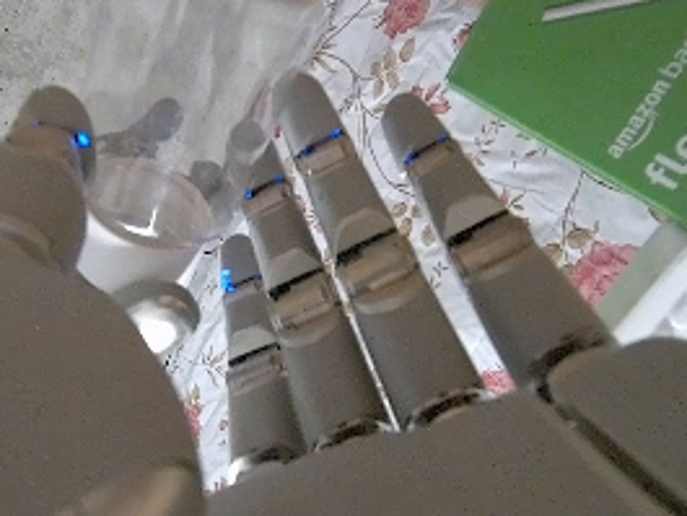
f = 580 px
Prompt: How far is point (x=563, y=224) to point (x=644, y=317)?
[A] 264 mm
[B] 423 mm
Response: B

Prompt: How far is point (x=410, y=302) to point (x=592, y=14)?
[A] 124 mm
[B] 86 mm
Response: A

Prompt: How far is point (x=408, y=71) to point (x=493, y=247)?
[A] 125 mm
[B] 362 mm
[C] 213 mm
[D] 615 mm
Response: D

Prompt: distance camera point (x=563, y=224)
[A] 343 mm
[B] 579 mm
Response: B

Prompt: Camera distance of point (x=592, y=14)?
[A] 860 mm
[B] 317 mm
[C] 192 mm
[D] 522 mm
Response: C

